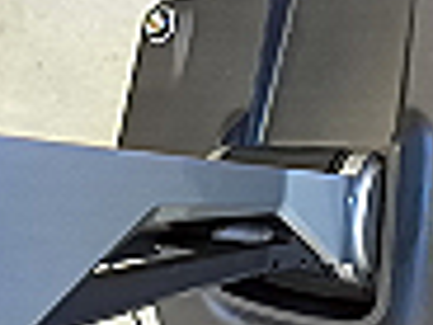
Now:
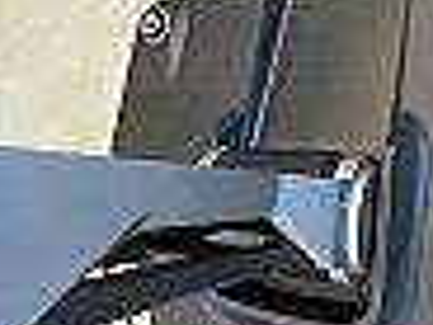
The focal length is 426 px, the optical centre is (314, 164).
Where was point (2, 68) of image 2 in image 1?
[7, 70]
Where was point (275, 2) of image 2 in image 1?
[280, 1]
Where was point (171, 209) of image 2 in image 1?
[180, 200]
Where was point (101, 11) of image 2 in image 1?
[105, 13]
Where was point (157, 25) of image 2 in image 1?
[162, 25]
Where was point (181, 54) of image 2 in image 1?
[185, 53]
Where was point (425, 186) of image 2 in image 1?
[432, 182]
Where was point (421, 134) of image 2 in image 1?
[426, 129]
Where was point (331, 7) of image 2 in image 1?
[336, 5]
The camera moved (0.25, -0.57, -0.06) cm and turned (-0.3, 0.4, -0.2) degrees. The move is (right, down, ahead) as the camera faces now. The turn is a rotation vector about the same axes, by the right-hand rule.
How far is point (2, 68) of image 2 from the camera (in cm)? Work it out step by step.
Match in image 1: (7, 70)
Lens distortion: small
Without the rotation = (7, 70) rotated by (0.3, -0.4, 0.2) degrees = (2, 66)
Shift in y = 66 - 68 = -2 px, too small to triangulate
Estimated depth ≈ 122.5 cm
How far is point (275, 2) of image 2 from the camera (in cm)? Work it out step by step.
Match in image 1: (280, 1)
Lens distortion: small
Without the rotation = (280, 1) rotated by (0.3, -0.4, 0.2) degrees = (278, -2)
Shift in y = -2 - 2 = -4 px, too small to triangulate
Estimated depth ≈ 56.1 cm
